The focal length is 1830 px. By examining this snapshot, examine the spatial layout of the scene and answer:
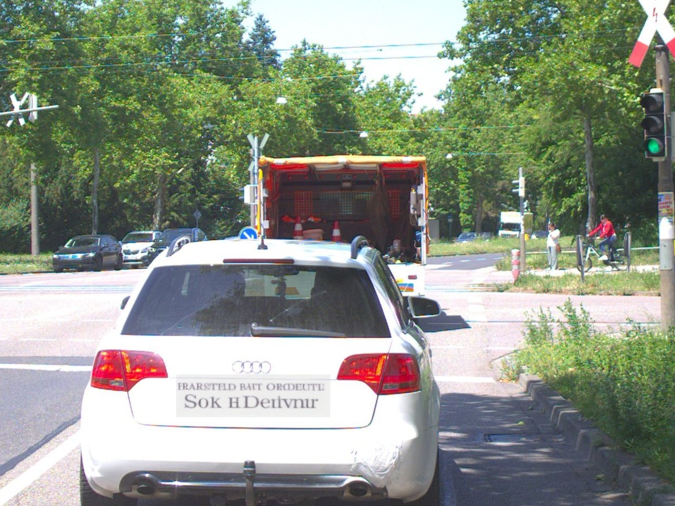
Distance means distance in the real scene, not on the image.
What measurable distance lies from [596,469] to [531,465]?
1.36 ft

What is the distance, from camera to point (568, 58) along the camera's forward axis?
2386 inches

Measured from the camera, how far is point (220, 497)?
26.5 ft

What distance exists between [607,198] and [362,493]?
211ft

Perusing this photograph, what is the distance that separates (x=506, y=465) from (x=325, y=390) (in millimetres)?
4028

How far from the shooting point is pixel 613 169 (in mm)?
71446

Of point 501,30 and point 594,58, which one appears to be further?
point 501,30

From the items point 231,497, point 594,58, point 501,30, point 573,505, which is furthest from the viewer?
point 501,30

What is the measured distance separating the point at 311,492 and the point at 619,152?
231ft

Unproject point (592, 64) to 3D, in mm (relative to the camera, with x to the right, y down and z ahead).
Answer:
(8431, -6196, 60875)

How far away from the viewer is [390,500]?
26.3ft

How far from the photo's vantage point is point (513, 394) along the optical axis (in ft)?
54.2

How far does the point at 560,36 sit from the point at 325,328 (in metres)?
61.8

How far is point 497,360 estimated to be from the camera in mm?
20414

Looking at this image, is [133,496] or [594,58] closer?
[133,496]

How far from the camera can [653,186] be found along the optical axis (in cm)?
7400

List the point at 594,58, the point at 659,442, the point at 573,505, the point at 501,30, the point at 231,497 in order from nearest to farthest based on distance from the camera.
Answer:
1. the point at 231,497
2. the point at 573,505
3. the point at 659,442
4. the point at 594,58
5. the point at 501,30

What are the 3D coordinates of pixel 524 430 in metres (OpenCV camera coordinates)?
(1.39, 1.31, 13.75)

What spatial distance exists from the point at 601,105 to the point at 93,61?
70.3 feet

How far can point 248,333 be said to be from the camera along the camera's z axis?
317 inches

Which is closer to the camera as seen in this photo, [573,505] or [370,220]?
[573,505]

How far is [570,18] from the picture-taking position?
68982 millimetres

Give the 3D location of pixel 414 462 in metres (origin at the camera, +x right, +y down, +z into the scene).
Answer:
(0.34, 0.91, 8.03)
